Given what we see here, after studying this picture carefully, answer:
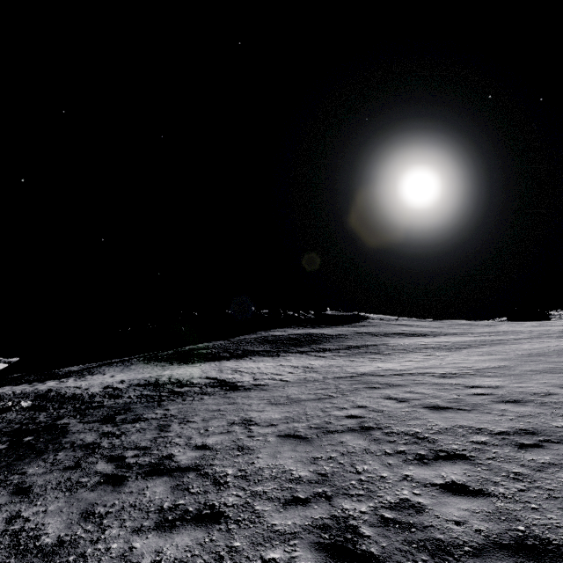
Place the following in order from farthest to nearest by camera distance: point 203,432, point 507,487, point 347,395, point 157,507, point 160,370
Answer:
point 160,370 → point 347,395 → point 203,432 → point 157,507 → point 507,487

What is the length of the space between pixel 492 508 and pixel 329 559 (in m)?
2.12

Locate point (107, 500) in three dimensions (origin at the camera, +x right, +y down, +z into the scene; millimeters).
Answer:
(-3322, 4180, 5383)

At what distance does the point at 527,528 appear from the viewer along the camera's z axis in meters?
3.08

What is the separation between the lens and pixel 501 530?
3.11 metres

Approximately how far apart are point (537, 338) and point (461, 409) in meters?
27.6

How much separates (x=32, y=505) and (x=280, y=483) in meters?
5.29

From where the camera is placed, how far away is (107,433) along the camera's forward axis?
10586mm

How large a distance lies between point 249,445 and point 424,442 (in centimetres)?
392

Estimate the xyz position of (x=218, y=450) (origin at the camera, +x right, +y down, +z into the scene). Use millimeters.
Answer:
(-1537, 4138, 6879)

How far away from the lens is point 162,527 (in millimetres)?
4191

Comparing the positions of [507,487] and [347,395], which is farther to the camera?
[347,395]

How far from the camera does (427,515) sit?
11.6ft

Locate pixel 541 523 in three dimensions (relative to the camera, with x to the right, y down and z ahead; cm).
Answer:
(287, 268, 311)

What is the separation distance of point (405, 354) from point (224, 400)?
56.1 ft

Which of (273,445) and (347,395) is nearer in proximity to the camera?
(273,445)

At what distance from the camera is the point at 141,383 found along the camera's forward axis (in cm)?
2261

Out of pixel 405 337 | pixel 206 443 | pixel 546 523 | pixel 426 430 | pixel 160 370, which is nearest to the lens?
pixel 546 523

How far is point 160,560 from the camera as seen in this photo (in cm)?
350

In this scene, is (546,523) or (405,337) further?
(405,337)

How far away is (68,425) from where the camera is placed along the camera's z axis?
13016 millimetres

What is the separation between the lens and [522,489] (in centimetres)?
374

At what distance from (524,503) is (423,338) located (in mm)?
40691
